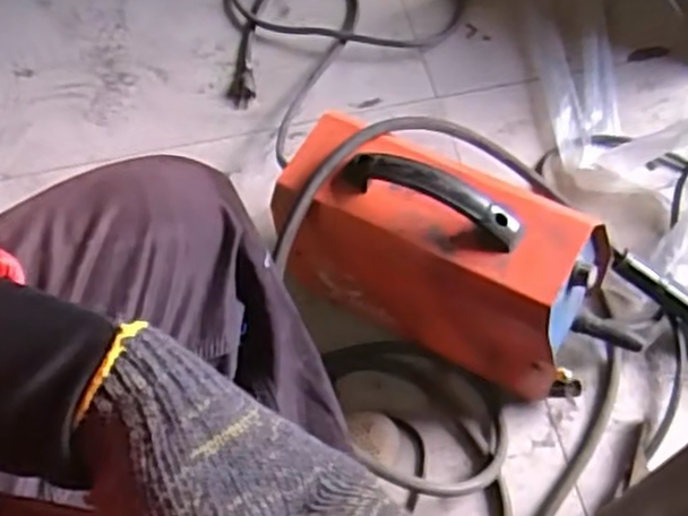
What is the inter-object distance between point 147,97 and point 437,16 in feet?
1.402

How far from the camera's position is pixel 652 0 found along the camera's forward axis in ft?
3.903

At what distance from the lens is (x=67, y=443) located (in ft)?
0.969

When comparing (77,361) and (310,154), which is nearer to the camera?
(77,361)

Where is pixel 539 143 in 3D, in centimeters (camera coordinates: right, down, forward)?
(25.9, -15.2, 107.0)

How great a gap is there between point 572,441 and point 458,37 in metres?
0.589

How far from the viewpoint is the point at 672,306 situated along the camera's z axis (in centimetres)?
92.0

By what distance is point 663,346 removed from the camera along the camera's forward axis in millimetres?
936

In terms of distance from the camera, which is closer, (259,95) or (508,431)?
(508,431)

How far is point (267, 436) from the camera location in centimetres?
29.2

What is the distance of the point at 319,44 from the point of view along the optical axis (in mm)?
1149

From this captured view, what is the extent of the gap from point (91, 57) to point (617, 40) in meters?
0.774

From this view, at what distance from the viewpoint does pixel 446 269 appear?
0.764 m

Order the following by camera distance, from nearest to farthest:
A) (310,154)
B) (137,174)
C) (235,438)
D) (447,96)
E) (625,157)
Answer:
1. (235,438)
2. (137,174)
3. (310,154)
4. (625,157)
5. (447,96)

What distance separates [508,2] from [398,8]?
16.6cm

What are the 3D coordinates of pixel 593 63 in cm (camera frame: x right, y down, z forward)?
(34.8, -27.1, 112.5)

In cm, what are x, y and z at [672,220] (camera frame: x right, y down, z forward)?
(41.2, -4.8, 100.7)

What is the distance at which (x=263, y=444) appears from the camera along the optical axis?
289mm

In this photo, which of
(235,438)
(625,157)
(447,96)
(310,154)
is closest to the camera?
(235,438)

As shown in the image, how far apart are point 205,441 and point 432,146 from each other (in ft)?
1.945

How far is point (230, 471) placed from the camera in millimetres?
275

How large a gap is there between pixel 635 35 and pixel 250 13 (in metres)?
0.573

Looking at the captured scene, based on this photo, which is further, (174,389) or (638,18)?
(638,18)
